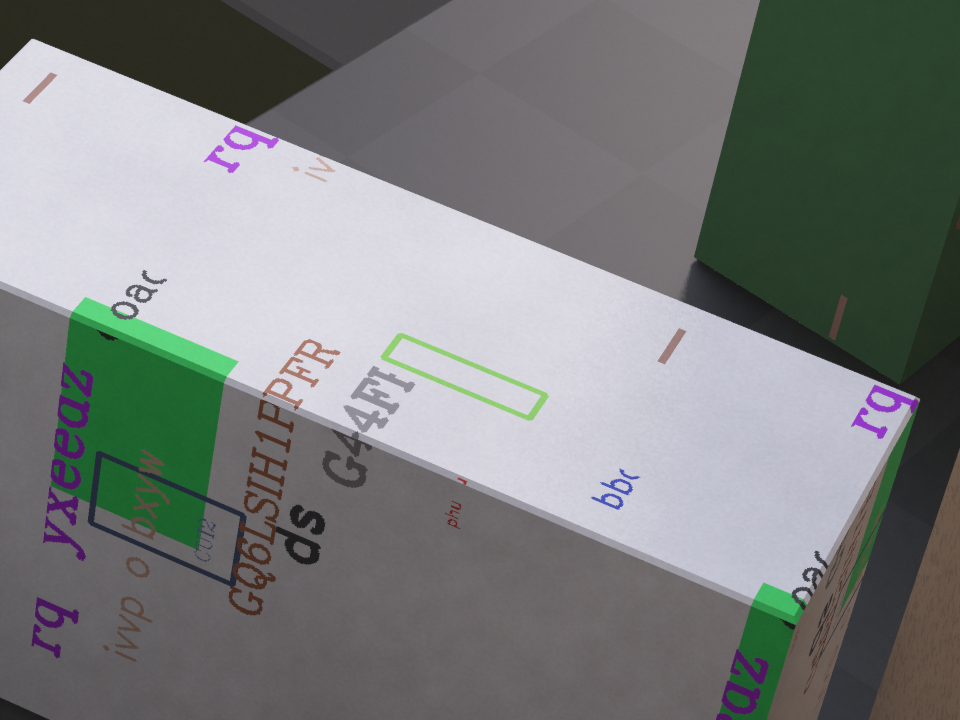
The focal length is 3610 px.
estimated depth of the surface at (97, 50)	212.3 cm
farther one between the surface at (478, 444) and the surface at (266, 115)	The surface at (266, 115)
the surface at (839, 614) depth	60.8 cm
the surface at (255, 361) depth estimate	57.4 cm
